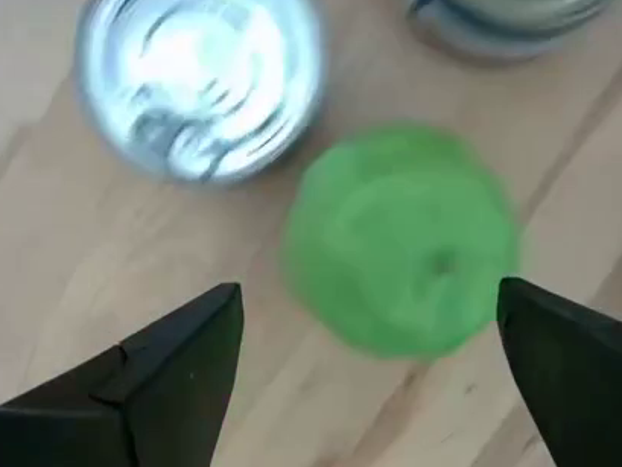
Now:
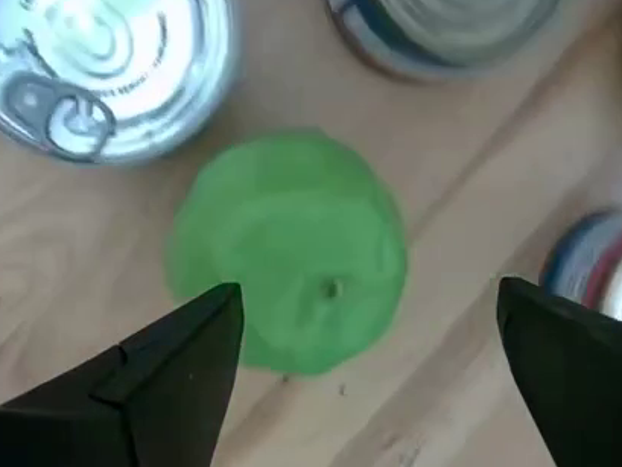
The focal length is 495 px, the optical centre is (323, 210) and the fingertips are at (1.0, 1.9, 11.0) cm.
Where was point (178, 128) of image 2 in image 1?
[279, 139]
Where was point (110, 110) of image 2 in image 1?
[219, 133]
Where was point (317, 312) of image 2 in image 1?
[431, 287]
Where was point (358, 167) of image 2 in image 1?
[455, 147]
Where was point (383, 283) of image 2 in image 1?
[498, 252]
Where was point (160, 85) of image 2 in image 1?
[259, 106]
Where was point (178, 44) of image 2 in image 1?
[271, 67]
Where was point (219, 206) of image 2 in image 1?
[325, 197]
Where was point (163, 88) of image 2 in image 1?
[262, 108]
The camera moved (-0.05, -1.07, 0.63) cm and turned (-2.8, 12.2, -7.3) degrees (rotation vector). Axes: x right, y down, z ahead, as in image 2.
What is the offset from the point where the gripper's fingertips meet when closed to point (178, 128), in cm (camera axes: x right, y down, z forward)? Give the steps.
Same point in image 1: (279, 139)
Lens distortion: small
Corrected for the turn = (279, 139) rotated by (2.8, -12.2, 7.3) degrees = (180, 98)
Parallax in y = 98 - 128 = -30 px
Pixels from centre = 98 - 210 = -112 px
Depth = (focal length * move down - pixels from centre * move ahead) / parallax = (495 * (-1.07) - (-112) * 0.63) / (-30) = (-529.65 - (-70.56)) / (-30) = -459.09 / (-30) = 15.3 cm
Right of the camera = (x - centre x) * depth / focal length = (178 - 323) * 15.3 / 495 = -4.5 cm
Down from the camera = (y - centre y) * depth / focal length = (128 - 210) * 15.3 / 495 = -2.5 cm
From the fingertips = (right, down, depth) - fingertips = (-4.5, -2.5, 15.3) - (1.0, 1.9, 11.0) = (-5.5, -4.4, 4.3) cm
Would closing now pinch that exact spot? no
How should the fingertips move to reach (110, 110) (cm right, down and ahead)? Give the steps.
Same point in image 1: (219, 133)
Lens distortion: small
Corrected for the turn = (219, 133) rotated by (2.8, -12.2, 7.3) degrees = (114, 81)
Parallax in y = 81 - 110 = -29 px
Pixels from centre = 81 - 210 = -129 px
Depth = (focal length * move down - pixels from centre * move ahead) / parallax = (495 * (-1.07) - (-129) * 0.63) / (-29) = (-529.65 - (-81.27)) / (-29) = -448.38 / (-29) = 15.5 cm
Right of the camera = (x - centre x) * depth / focal length = (110 - 323) * 15.5 / 495 = -6.7 cm
Down from the camera = (y - centre y) * depth / focal length = (110 - 210) * 15.5 / 495 = -3.1 cm
From the fingertips = (right, down, depth) - fingertips = (-6.7, -3.1, 15.5) - (1.0, 1.9, 11.0) = (-7.7, -5.0, 4.5) cm
Would closing now pinch that exact spot? no
